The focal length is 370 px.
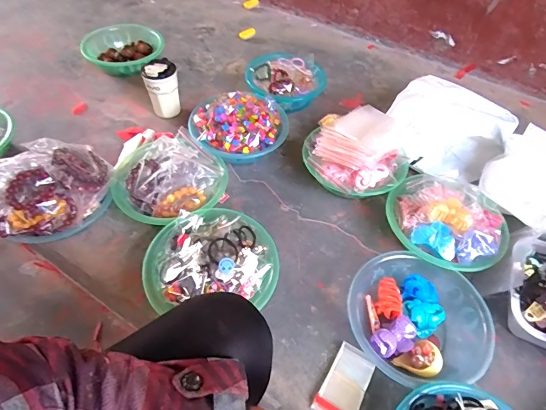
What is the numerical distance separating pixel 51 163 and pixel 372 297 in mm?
688

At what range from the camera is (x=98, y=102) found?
1.026 meters

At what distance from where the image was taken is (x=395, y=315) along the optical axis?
65.2cm

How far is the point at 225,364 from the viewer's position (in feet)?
1.133

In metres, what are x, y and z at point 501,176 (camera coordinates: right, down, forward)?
(0.516, -0.064, 0.833)

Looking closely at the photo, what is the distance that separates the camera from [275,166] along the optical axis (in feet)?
3.025

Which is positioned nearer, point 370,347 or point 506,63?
point 370,347

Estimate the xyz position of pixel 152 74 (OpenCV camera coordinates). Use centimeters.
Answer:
(-29.7, -32.1, 90.6)

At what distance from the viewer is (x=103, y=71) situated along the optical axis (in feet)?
3.630

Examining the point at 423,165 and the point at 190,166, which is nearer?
the point at 190,166

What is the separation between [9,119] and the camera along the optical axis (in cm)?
89.5

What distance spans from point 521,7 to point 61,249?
53.01 inches

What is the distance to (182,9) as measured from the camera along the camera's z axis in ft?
4.653

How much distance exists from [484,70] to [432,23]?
228mm

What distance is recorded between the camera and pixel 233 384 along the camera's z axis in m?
0.333

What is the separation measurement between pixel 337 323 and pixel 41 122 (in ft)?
3.131

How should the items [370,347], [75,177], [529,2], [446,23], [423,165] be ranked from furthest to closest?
[446,23]
[529,2]
[423,165]
[75,177]
[370,347]

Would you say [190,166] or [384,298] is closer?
[384,298]

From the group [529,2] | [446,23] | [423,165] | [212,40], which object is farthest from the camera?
[212,40]

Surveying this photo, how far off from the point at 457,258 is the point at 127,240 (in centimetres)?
65.8

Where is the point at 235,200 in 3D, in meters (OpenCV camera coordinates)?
(-0.088, -0.010, 0.854)

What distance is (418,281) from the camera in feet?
2.210

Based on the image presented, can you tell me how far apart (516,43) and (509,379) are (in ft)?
3.171
